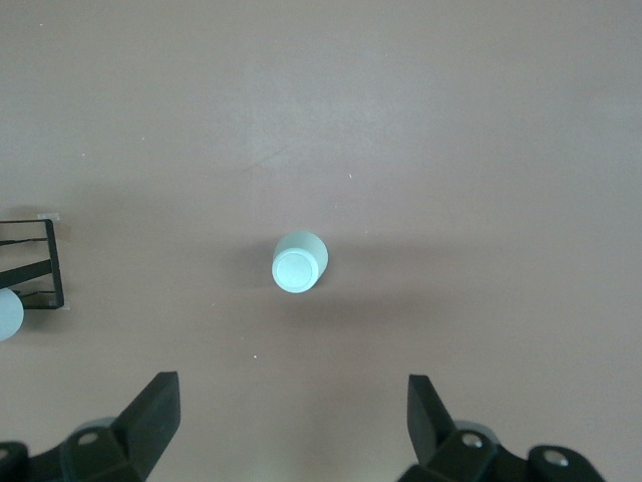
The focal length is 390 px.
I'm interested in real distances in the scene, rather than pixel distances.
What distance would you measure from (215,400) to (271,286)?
0.665ft

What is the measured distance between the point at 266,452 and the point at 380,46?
614mm

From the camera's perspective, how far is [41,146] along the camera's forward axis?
21.03 inches

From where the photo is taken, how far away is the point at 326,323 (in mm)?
567

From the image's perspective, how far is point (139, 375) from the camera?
1.933ft

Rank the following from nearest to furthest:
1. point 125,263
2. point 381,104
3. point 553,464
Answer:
point 553,464
point 381,104
point 125,263

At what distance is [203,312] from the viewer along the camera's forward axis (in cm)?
56.9

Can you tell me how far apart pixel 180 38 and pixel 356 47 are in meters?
0.23

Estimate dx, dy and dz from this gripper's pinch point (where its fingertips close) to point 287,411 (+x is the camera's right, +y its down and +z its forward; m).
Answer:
(-0.045, 0.198, 0.428)

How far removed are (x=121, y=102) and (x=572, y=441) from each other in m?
0.82

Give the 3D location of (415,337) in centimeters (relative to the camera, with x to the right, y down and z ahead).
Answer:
(13.5, 13.9, 56.6)

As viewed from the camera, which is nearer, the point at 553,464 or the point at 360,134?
the point at 553,464

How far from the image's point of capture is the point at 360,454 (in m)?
0.60

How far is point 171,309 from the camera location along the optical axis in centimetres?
57.0

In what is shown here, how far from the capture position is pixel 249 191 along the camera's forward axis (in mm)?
537

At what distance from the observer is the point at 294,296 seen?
1.840 ft

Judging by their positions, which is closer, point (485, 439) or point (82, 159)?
point (485, 439)

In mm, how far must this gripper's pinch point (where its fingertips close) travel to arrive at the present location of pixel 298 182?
397

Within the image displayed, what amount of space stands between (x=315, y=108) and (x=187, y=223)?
23.8 cm

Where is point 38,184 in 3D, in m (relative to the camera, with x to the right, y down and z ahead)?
(-0.403, -0.082, 0.544)

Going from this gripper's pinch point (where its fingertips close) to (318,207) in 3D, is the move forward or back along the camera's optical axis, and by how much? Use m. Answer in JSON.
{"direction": "forward", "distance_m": 0.374}

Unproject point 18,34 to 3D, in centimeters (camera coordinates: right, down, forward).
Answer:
(-40.3, -27.4, 51.0)

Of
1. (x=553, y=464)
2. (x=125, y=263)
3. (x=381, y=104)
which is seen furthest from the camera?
(x=125, y=263)

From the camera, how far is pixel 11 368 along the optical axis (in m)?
0.59

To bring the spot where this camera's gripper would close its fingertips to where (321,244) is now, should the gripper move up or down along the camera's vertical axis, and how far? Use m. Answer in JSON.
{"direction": "up", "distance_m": 0.057}

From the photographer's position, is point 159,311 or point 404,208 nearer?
point 404,208

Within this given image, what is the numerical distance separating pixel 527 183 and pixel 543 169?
0.03 meters
